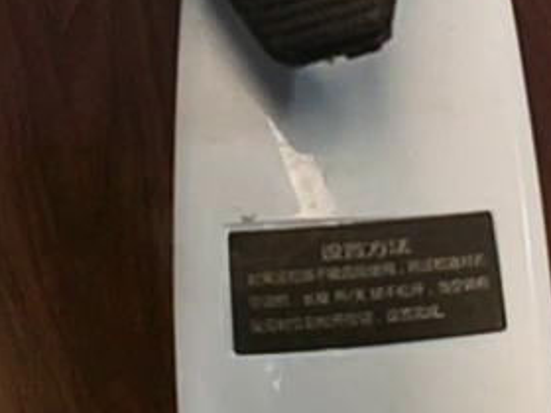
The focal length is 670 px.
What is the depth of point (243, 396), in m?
0.080
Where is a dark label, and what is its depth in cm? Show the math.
Position in the image: (418, 278)
Edges: (233, 293), (498, 273)
Apparent size = √((498 − 233)² + (293 − 273)²) = 266 px
Actual size ≈ 3.5 cm
Distance = focal length × actual size / apparent size = 670 × 3.5 / 266 = 8.8 cm
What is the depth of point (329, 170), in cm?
8.9
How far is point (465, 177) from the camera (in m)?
0.090
